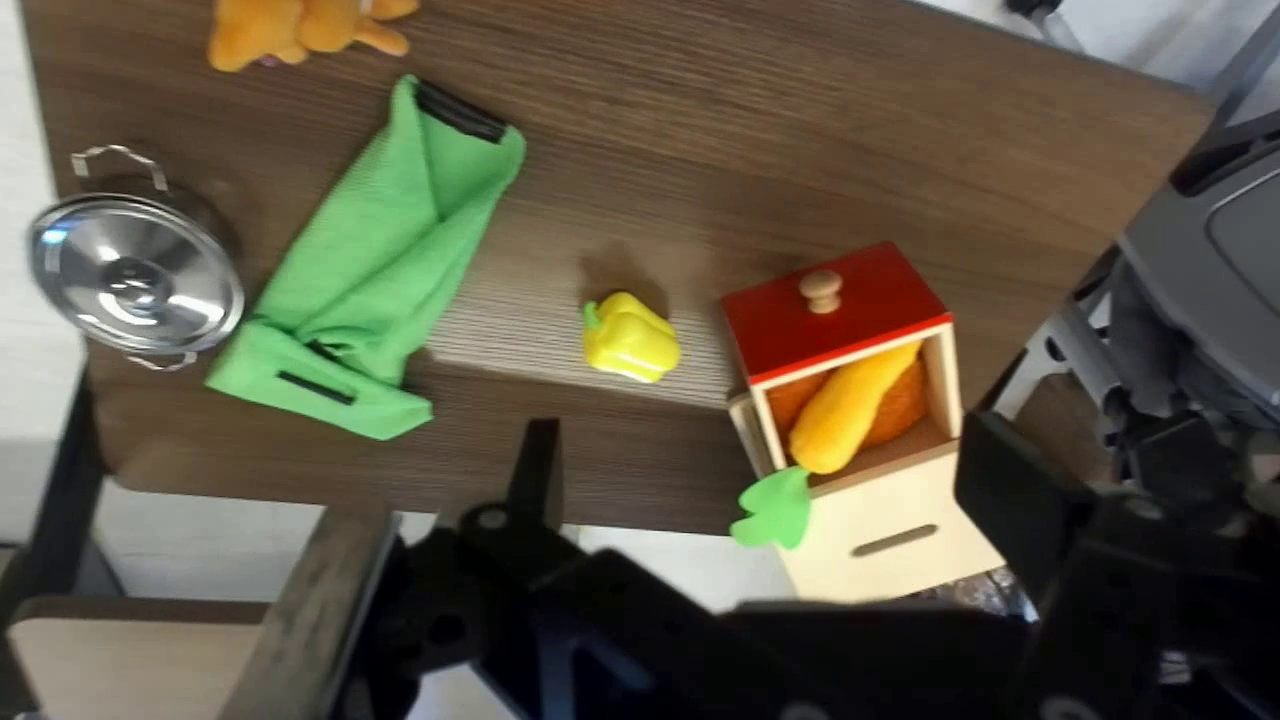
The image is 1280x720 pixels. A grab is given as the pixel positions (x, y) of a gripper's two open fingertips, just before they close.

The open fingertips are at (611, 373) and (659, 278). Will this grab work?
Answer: Yes

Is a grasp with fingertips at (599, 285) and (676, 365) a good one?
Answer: Yes

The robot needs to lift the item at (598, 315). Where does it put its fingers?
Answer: [[567, 315], [693, 345]]

